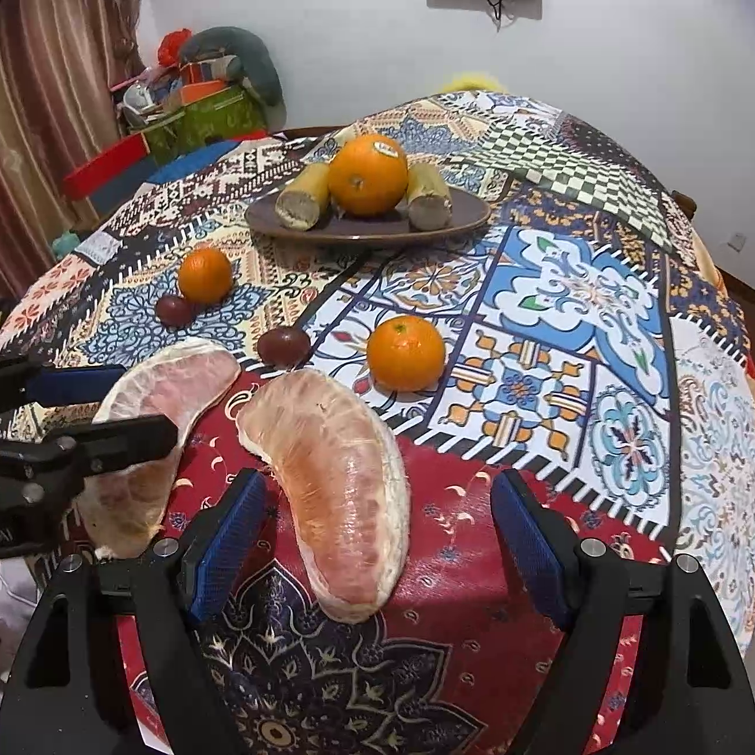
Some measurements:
Input: Quick one: is the peeled pomelo segment under 8cm wide? Yes or no?
Output: yes
Input: Now determine: the patterned tablecloth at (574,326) or the peeled pomelo segment, which is farther from the camera?
Output: the patterned tablecloth
Input: Based on this photo, what's the distance between the peeled pomelo segment at (335,488) and the patterned tablecloth (cm)? No need to be exact.
Output: 15cm
